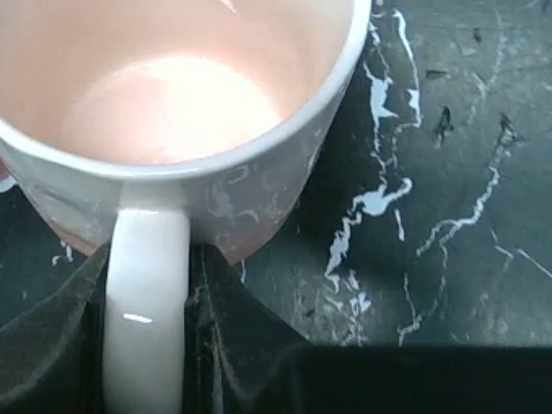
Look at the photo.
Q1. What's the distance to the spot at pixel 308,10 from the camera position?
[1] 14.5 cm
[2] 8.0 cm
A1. [1]

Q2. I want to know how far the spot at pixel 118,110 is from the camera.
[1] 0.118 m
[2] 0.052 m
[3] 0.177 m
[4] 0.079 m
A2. [3]

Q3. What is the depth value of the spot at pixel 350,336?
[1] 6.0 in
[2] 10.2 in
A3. [2]

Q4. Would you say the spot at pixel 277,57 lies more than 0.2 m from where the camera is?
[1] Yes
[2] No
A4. [2]

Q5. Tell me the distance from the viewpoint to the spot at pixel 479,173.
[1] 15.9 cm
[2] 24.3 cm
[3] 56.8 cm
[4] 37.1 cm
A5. [2]

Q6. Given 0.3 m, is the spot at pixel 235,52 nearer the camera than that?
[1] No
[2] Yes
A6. [2]

